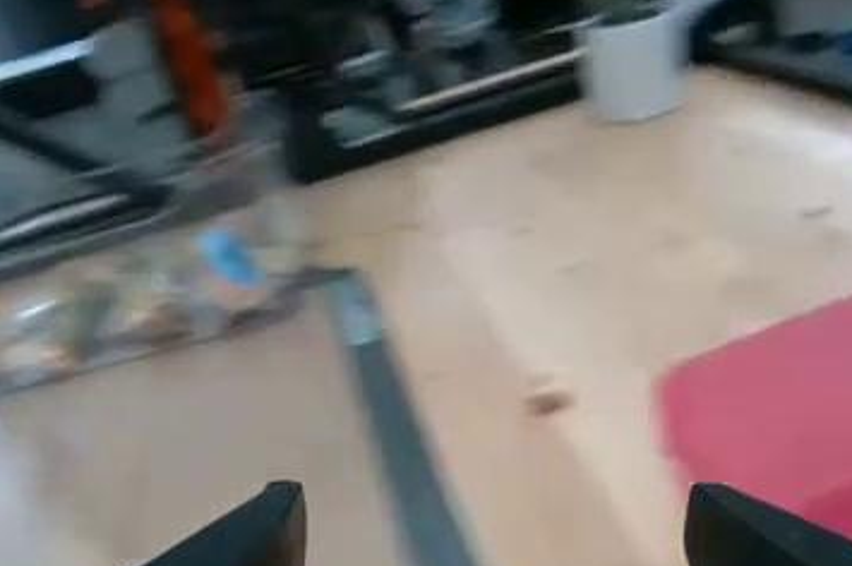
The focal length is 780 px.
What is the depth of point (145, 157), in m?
0.69
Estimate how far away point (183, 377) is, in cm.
42.5
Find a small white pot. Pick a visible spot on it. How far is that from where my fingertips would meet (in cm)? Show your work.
Where the fingertips would meet: at (498, 512), depth ≈ 10.9 cm
Small white pot: at (630, 51), depth ≈ 60.0 cm
Forward = object depth - fingertip depth = 60.0 - 10.9 = 49.1 cm
Right of the fingertips ≈ 15.0 cm
Down from the fingertips ≈ -27.4 cm
Total distance = sqrt(forward^2 + right^2 + down^2) = sqrt(49.1^2 + 15.0^2 + (-27.4)^2) = 58.2 cm
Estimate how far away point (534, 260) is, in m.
0.44
